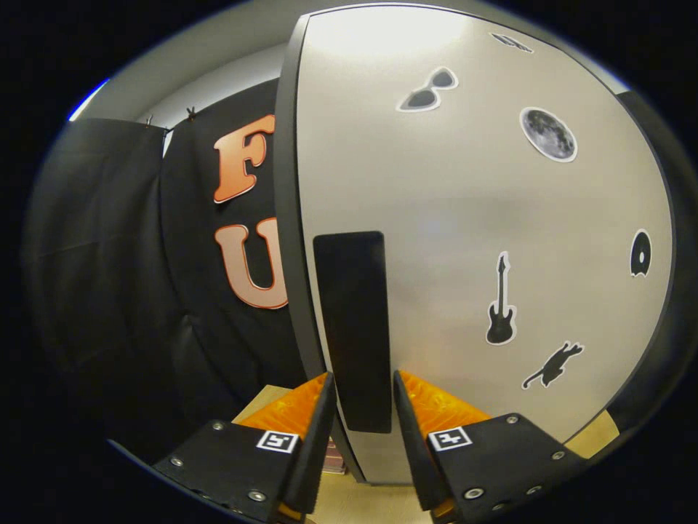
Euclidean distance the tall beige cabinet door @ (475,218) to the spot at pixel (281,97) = 182 millimetres
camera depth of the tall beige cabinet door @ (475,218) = 122 millimetres
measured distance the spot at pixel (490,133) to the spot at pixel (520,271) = 103 millimetres
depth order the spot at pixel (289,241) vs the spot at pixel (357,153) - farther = The spot at pixel (289,241)
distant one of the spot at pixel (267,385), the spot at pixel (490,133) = The spot at pixel (267,385)
